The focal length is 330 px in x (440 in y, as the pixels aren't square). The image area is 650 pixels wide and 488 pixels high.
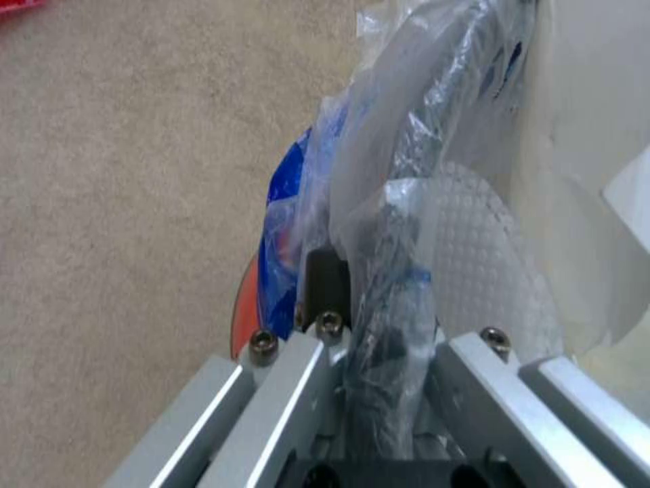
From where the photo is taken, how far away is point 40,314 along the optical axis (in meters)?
0.327

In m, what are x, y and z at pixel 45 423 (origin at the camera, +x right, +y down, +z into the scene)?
(-0.262, 0.129, 0.309)

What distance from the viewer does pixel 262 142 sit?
48.6 cm

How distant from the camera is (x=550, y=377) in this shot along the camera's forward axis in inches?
2.97

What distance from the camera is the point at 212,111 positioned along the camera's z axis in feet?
1.534

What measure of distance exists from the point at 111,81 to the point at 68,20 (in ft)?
0.263

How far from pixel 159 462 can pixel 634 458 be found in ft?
0.291

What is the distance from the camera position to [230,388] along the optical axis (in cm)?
7.8

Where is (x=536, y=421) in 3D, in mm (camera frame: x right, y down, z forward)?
(42, 27, 65)

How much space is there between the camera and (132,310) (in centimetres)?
35.8

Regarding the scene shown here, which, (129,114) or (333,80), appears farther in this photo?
(333,80)

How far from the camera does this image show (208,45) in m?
0.495

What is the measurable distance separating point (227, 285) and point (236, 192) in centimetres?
9.8

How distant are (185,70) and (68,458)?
1.226 feet

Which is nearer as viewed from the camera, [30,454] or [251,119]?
[30,454]

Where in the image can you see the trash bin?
[247,316]

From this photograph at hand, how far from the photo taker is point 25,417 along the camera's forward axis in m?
0.305

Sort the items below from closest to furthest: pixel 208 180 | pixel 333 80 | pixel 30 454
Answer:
1. pixel 30 454
2. pixel 208 180
3. pixel 333 80
